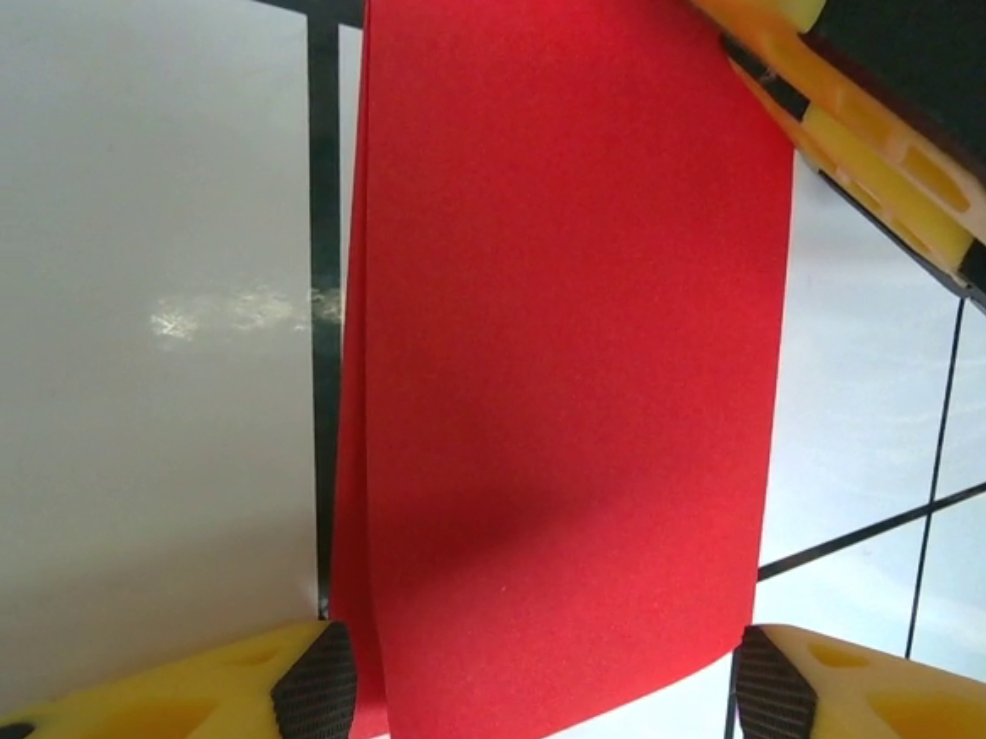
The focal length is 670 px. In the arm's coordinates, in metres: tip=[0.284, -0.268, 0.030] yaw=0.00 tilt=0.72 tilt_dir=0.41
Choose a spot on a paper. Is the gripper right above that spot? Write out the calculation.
Paper: at (557, 339)
Where the gripper would land: (468, 600)
Error right in the image ≈ 0.019 m
Error up in the image ≈ 0.042 m
Image right, in the arm's axes = (cos(yaw), sin(yaw)) = (cos(0.00), sin(0.00)) = (1.000, 0.000)
Image up, in the arm's axes = (-sin(yaw), cos(yaw)) = (0.000, 1.000)
Move = error right × image right + error up × image up = 0.019 × (1.000, 0.000) + 0.042 × (0.000, 1.000) = (0.019, 0.042) m
Target = tip + move = (0.284, -0.268) + (0.019, 0.042) = (0.303, -0.226) m
Distance to move = √(0.019² + 0.042²) = 0.046 m
Lined up (within 0.02 m)? 0.046 ≥ 0.02, so no
